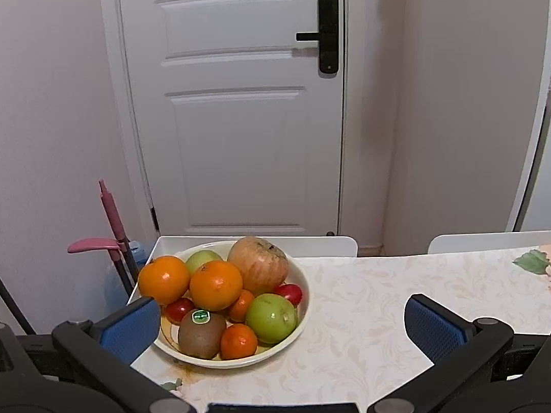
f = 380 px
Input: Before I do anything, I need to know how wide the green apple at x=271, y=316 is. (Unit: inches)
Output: 2.0
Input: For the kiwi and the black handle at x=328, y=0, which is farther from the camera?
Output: black handle
